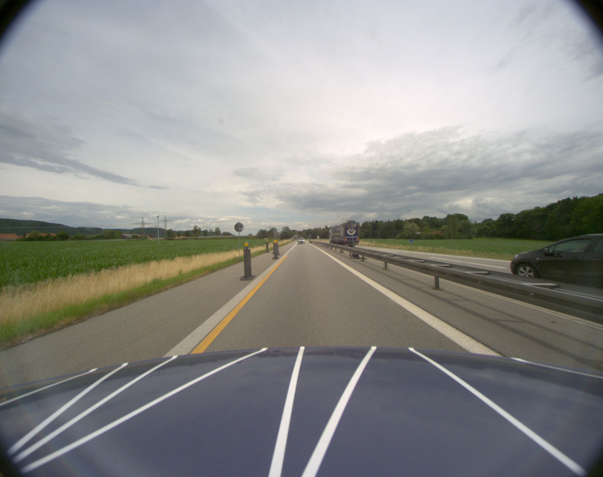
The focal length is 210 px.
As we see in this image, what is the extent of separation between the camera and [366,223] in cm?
3277

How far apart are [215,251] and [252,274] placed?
112 feet

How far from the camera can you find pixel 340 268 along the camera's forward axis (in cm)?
1118

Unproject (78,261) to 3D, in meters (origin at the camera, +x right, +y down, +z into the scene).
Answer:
(-25.74, 2.33, 24.36)

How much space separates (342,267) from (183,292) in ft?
24.5

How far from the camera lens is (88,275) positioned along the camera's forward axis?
591 inches

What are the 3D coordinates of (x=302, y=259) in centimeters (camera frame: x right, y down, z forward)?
(-4, 144, 1665)

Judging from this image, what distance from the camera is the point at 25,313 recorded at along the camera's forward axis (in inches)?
250

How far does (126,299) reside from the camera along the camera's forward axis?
604cm

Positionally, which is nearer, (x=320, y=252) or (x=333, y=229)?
(x=320, y=252)

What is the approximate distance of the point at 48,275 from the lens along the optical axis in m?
16.0

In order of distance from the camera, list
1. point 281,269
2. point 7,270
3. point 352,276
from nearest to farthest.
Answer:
point 352,276, point 281,269, point 7,270

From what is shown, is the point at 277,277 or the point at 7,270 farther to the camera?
the point at 7,270

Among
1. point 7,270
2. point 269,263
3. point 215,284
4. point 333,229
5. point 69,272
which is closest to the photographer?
point 215,284

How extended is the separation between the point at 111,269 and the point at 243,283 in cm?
1972

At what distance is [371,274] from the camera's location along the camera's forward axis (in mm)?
9478

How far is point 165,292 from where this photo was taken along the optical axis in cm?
712

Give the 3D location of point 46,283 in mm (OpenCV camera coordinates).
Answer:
(-16957, 2829, 14007)

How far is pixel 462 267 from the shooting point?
11.9 meters

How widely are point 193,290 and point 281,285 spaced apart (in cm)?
296

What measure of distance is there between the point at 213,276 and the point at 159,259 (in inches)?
768

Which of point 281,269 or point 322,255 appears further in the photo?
point 322,255

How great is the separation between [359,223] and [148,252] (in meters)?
36.6
